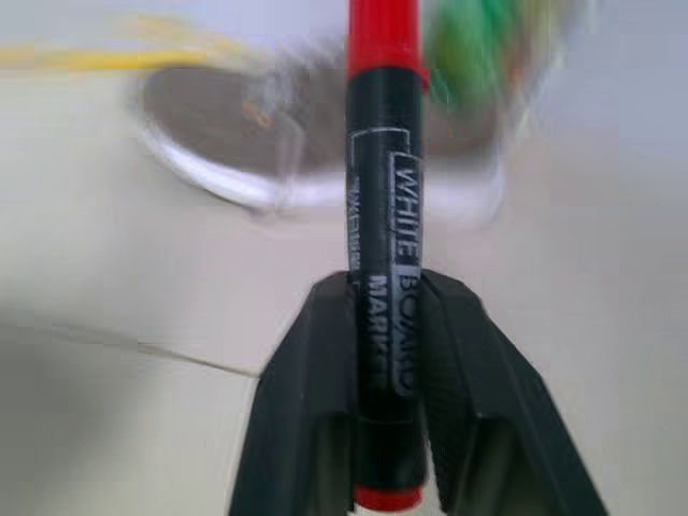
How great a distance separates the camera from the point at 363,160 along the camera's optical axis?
9.1cm

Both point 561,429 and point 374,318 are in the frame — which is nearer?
point 561,429

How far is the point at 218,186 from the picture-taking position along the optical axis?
0.957 feet

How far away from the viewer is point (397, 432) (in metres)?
0.083

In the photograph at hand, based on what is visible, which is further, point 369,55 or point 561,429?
point 369,55

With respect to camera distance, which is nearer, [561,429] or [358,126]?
[561,429]

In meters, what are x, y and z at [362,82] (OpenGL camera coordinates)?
(0.005, 0.038, -0.092)

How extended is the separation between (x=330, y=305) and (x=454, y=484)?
3.5 centimetres

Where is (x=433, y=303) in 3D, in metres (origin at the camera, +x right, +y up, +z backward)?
(0.018, -0.009, -0.079)

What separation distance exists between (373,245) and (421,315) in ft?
0.056

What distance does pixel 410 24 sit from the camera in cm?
9.4

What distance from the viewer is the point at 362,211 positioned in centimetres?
9.0

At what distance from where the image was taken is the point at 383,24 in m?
0.092

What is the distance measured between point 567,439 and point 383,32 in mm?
84

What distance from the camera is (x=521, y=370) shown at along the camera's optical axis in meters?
0.065

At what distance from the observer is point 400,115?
0.091 metres

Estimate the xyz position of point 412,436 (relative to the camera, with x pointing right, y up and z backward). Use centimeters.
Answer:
(1.5, -3.6, -8.4)

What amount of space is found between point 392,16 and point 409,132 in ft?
0.086

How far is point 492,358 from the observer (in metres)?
0.064

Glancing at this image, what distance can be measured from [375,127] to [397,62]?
15 millimetres

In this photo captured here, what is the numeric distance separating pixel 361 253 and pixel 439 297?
0.019m
